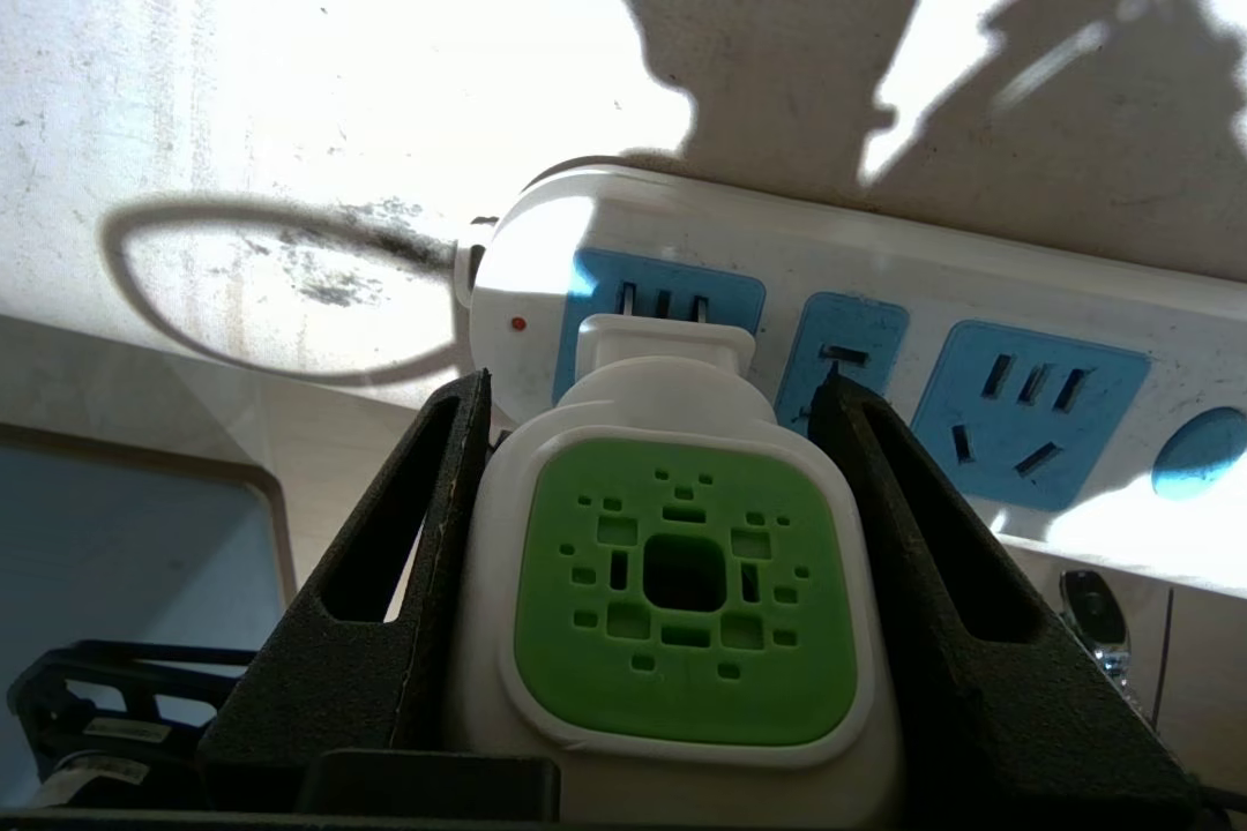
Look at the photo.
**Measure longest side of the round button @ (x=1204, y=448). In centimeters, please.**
2

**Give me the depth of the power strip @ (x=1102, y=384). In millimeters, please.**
150

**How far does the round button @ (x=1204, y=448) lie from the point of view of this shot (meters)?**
0.15

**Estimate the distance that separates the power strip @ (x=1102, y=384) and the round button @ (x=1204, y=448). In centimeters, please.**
3

